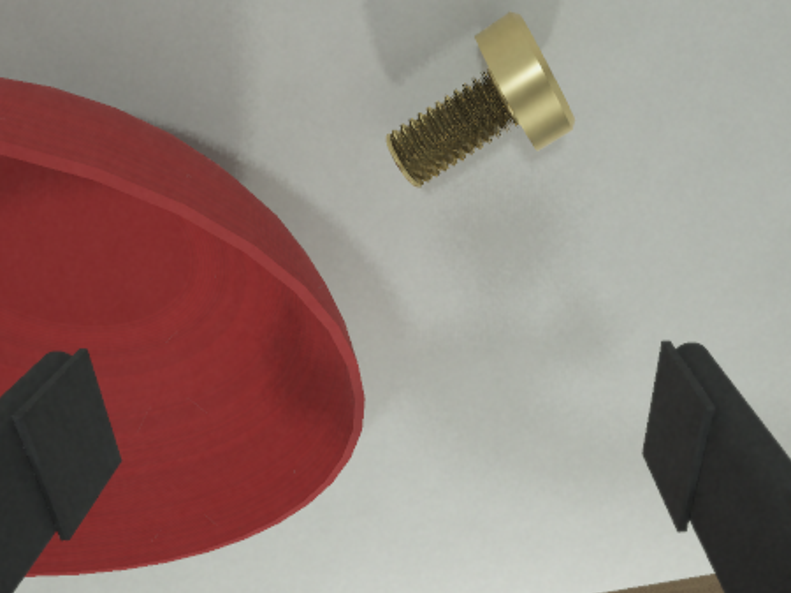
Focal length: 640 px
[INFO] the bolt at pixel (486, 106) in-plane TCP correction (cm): 2 right / 3 up
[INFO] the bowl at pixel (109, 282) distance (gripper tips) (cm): 18
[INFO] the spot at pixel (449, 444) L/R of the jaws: right
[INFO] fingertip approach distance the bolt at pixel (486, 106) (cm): 11
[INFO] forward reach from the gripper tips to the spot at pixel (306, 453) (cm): 10
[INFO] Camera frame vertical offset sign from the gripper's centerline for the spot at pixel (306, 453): down
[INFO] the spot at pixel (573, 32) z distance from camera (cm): 20
